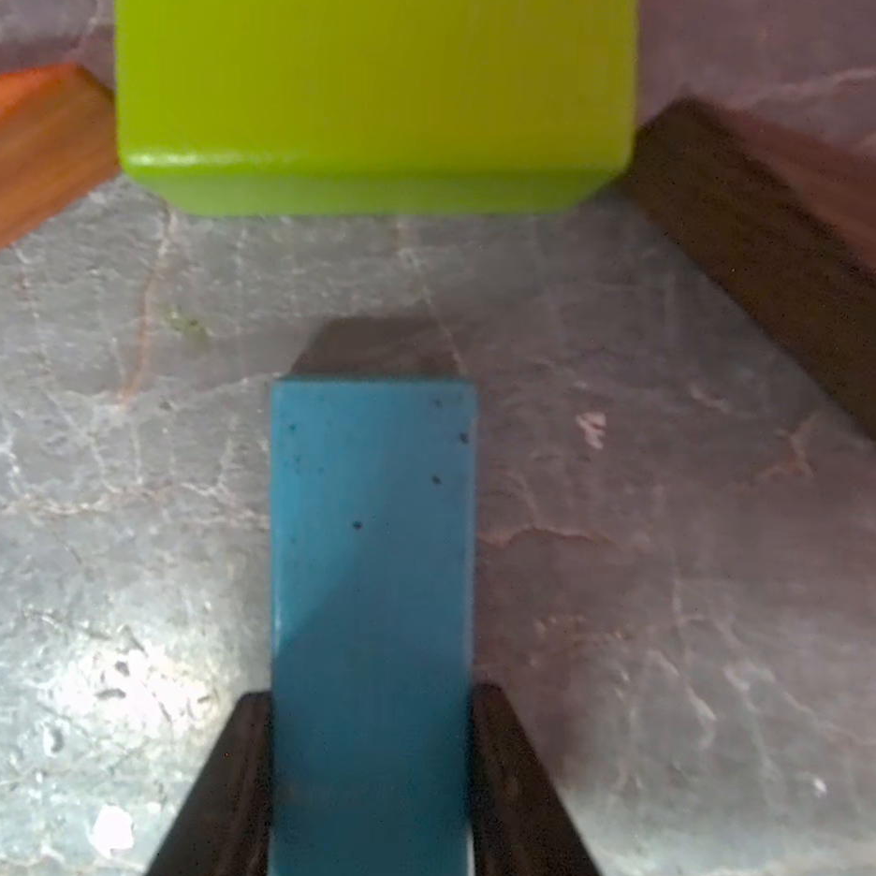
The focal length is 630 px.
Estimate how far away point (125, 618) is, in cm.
10.8
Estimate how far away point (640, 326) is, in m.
0.102
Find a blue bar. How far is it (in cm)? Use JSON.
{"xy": [371, 525], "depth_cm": 9.0}
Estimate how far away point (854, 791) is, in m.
0.103
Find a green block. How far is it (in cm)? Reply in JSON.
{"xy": [373, 29], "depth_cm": 7.3}
